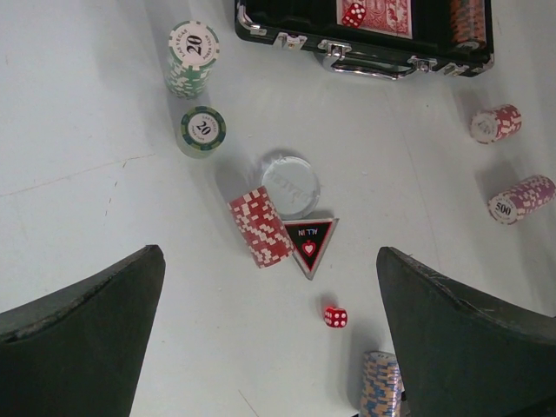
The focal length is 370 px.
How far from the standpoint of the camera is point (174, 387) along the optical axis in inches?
13.28

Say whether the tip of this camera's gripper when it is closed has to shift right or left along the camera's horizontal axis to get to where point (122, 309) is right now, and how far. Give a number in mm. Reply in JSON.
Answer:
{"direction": "left", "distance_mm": 41}

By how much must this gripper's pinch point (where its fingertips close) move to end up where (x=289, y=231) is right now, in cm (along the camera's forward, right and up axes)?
(22.5, 1.6, -0.5)

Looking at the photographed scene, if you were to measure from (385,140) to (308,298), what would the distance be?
19.5 centimetres

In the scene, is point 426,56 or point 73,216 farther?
point 426,56

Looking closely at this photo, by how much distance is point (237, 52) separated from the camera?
374mm

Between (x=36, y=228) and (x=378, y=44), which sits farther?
(x=378, y=44)

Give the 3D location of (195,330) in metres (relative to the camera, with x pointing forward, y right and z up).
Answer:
(0.346, -0.077, -0.114)

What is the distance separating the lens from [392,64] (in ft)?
1.349

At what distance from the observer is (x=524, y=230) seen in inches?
18.97

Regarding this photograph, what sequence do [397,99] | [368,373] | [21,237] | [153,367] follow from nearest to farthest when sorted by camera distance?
[21,237] < [153,367] < [368,373] < [397,99]

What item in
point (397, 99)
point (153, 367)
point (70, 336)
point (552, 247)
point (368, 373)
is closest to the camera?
point (70, 336)

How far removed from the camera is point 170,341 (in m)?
0.339

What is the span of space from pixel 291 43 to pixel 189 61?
0.362 ft

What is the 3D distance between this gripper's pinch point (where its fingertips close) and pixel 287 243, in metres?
0.192

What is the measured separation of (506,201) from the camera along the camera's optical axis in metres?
0.443

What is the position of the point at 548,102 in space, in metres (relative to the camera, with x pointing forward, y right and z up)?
(0.508, 0.368, 0.145)

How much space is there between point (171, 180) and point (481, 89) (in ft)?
1.304

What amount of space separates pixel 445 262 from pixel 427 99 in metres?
0.194

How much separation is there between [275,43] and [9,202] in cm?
27.6

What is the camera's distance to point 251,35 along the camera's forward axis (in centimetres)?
35.3

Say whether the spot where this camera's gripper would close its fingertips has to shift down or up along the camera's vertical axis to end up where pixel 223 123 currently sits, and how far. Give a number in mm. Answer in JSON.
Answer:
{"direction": "up", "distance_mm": 93}

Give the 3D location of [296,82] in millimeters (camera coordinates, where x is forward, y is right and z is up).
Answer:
(392, 20, 133)

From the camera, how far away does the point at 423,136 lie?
440 millimetres

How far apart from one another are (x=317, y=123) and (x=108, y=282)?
329mm

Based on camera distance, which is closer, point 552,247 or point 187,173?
point 187,173

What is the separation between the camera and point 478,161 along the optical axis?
0.464m
